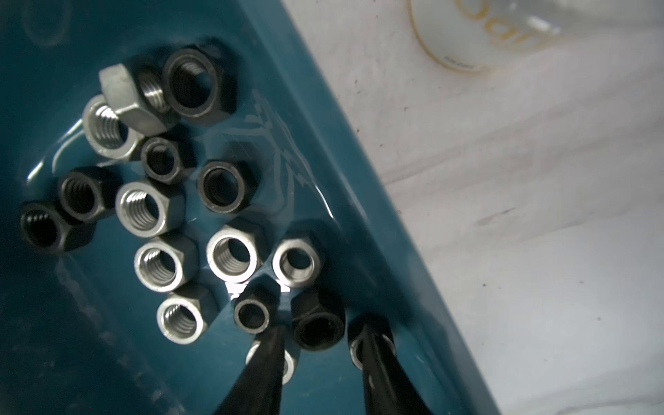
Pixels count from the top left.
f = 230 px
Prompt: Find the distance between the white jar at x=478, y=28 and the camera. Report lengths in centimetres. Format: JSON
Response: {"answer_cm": 6.2}

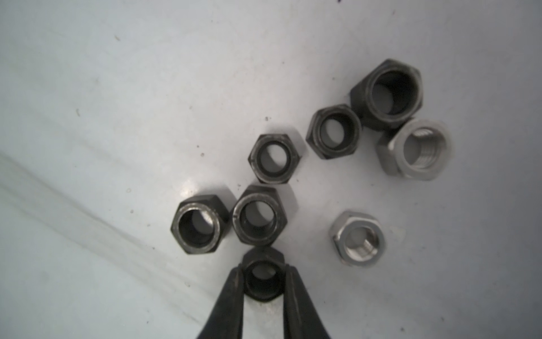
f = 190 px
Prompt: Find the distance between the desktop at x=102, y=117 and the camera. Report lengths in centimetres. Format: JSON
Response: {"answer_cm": 9.5}

